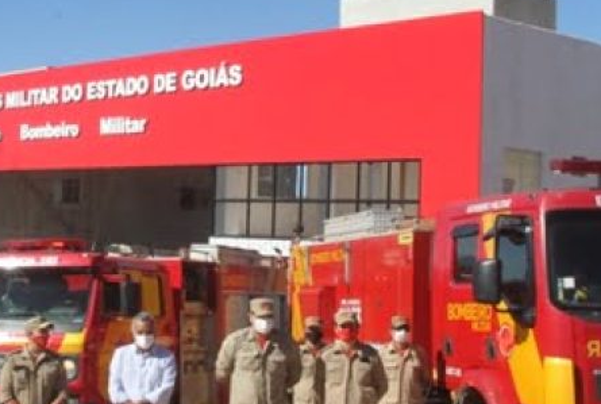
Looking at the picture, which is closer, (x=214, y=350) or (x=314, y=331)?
(x=314, y=331)

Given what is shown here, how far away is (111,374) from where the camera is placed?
30.4 ft

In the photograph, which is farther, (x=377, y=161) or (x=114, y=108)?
(x=114, y=108)

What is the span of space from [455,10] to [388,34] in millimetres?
4211

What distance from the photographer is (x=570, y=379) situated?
8.66 meters

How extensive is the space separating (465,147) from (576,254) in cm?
1176

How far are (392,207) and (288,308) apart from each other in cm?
795

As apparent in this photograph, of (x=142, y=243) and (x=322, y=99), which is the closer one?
(x=322, y=99)

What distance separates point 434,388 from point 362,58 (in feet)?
40.4

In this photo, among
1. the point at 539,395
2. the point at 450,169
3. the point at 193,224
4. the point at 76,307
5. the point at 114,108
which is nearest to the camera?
the point at 539,395

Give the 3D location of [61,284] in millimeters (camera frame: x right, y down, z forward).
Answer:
(-2636, 907, 12965)

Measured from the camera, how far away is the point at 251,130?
24745 mm

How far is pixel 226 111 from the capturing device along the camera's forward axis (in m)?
25.4

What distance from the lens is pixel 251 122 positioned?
24724mm

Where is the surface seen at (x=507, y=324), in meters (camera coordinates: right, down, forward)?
(1.64, 0.97, 9.37)

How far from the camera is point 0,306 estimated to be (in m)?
13.0

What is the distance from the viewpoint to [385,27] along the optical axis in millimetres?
22155

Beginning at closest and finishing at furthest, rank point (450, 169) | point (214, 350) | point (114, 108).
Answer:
point (214, 350), point (450, 169), point (114, 108)

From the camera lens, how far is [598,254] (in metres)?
9.13

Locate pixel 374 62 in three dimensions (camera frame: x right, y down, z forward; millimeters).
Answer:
(1383, -2589, 22332)

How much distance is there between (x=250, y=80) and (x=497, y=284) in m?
16.2

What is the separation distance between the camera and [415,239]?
11.4m

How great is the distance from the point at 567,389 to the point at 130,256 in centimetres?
726
